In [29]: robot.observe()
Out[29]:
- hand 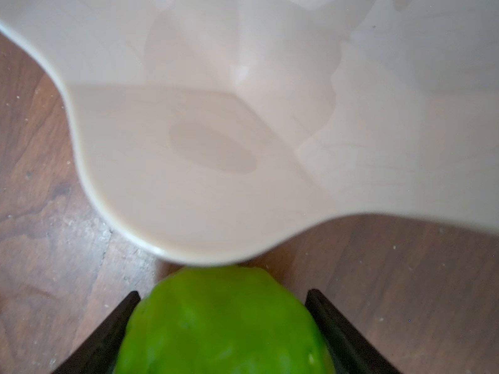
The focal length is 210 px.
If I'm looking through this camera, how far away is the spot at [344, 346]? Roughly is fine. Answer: 0.07 m.
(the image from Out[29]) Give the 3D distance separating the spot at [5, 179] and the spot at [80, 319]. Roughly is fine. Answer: 0.08 m.
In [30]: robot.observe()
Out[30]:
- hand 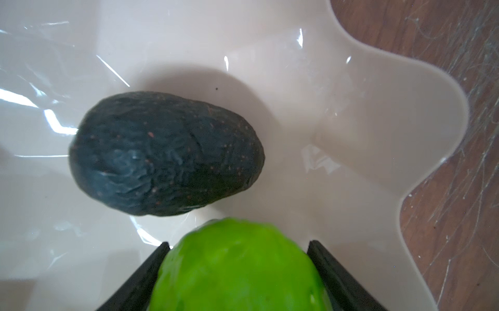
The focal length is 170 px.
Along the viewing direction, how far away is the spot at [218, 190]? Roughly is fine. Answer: 0.10 m.
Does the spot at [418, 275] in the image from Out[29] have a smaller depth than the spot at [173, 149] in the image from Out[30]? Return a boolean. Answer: False
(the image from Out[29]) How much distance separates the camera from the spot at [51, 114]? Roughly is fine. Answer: 0.09 m.
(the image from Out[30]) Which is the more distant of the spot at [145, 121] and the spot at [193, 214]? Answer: The spot at [193, 214].
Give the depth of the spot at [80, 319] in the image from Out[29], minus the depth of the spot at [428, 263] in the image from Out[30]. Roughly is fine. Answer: -0.05 m.
